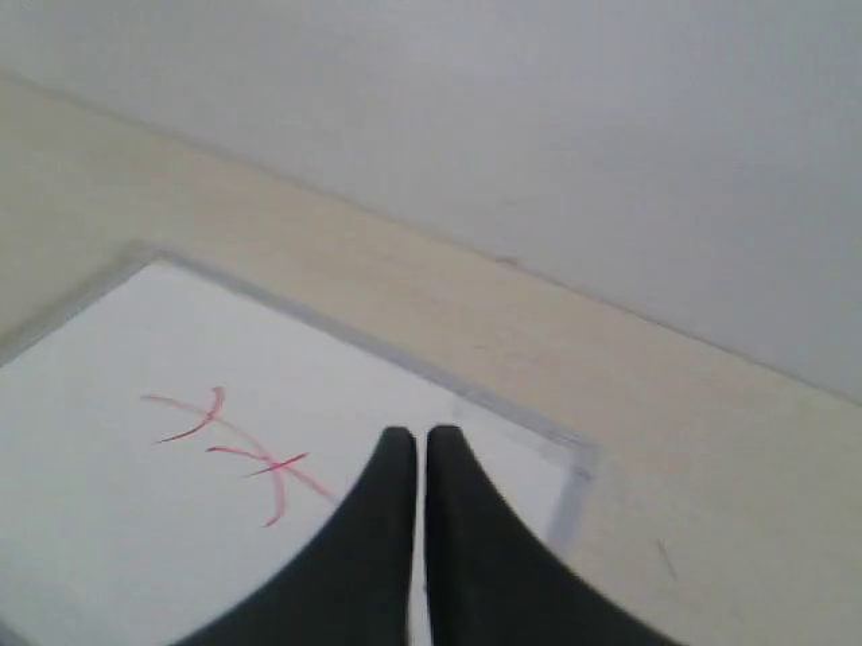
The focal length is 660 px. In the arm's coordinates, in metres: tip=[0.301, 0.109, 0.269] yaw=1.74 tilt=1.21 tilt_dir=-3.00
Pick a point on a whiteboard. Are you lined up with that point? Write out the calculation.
Whiteboard: at (108, 512)
Spot straight below the gripper: below the picture
Gap right in the picture ≈ -0.162 m
Gap up in the picture ≈ 0.148 m
Picture right, in the arm's axes = (cos(yaw), sin(yaw)) = (cos(1.74), sin(1.74)) = (-0.168, 0.986)
Picture up, in the arm's axes = (-sin(yaw), cos(yaw)) = (-0.986, -0.168)
Move = gap right × picture right + gap up × picture up = -0.162 × (-0.168, 0.986) + 0.148 × (-0.986, -0.168) = (-0.119, -0.185) m
Target = tip + move = (0.301, 0.109) + (-0.119, -0.185) = (0.182, -0.076) m
Length of the move = √((-0.119)² + (-0.185)²) = 0.220 m
Lined up (within 0.02 m)? 0.220 ≥ 0.02, so no
